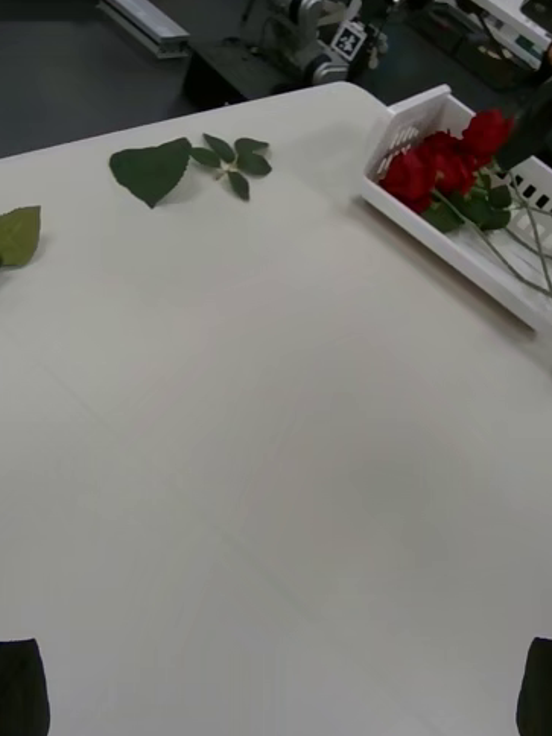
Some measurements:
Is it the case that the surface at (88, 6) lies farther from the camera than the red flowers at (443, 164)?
Yes.

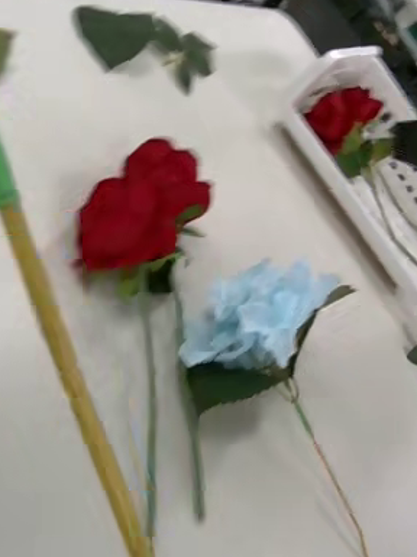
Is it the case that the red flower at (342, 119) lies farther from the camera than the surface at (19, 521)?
Yes.

